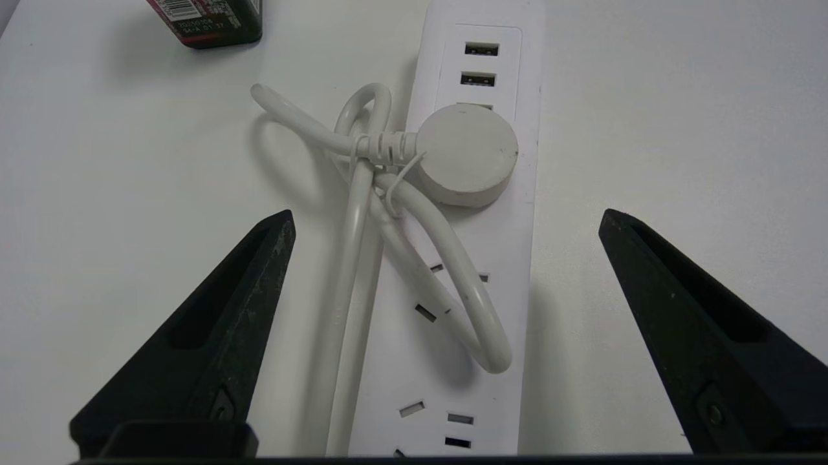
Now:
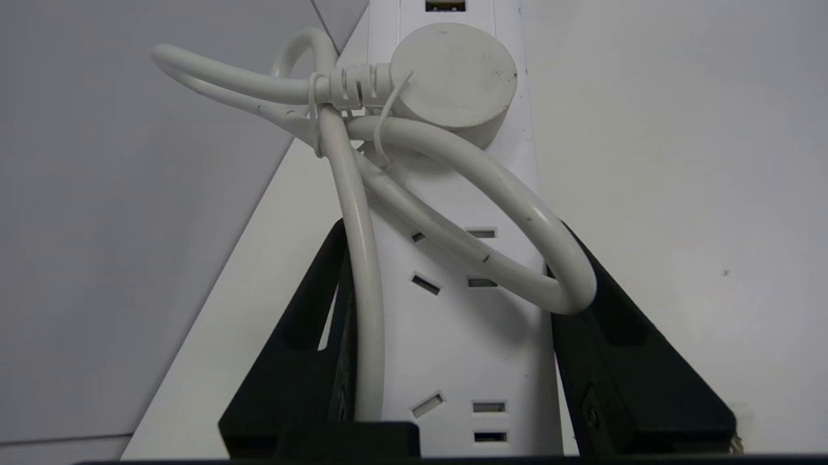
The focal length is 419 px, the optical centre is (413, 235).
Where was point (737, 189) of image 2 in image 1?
[795, 285]
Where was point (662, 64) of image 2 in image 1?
[600, 46]
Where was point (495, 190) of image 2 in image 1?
moved
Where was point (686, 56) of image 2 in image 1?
[635, 29]
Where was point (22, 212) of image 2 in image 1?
out of view
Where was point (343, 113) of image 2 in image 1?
moved
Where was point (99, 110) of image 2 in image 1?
out of view
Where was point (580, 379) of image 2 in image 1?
on the gripper
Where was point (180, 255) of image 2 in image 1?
out of view
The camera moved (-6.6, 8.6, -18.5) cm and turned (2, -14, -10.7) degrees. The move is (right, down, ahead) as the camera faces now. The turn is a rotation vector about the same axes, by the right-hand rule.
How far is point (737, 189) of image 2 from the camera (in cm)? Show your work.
Match in image 1: (795, 285)
Lens distortion: small
Corrected for the turn = (795, 285) rotated by (-2, 14, 10.7) degrees = (1022, 425)
Shift in x = 1022 - 737 = 285 px
Pixels from centre = 1022 - 413 = 609 px
Depth = (focal length * move right - pixels from centre * move ahead) / shift = (419 * (-6.6) - 609 * (-18.5)) / 285 = (-2765.4 - (-11266.5)) / 285 = 8501.1 / 285 = 29.8 cm
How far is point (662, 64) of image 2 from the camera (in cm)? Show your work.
Match in image 1: (600, 46)
Lens distortion: small
Corrected for the turn = (600, 46) rotated by (-2, 14, 10.7) degrees = (774, 87)
Shift in x = 774 - 662 = 112 px
Pixels from centre = 774 - 413 = 361 px
Depth = (focal length * move right - pixels from centre * move ahead) / shift = (419 * (-6.6) - 361 * (-18.5)) / 112 = (-2765.4 - (-6678.5)) / 112 = 3913.1 / 112 = 34.9 cm
